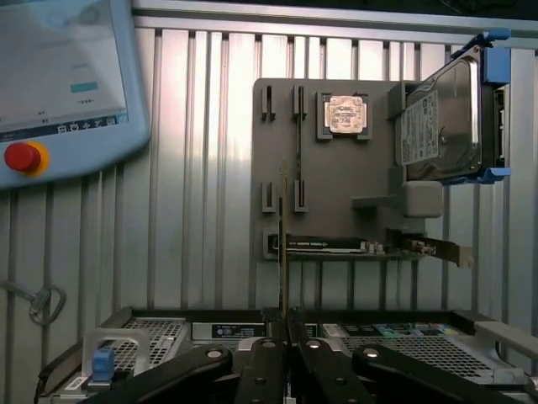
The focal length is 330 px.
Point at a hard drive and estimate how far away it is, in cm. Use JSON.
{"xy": [450, 135], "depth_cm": 27.9}
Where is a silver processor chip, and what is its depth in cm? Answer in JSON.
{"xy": [346, 113], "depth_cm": 38.0}
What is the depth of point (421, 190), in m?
0.256
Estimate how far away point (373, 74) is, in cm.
40.6
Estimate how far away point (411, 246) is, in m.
0.343
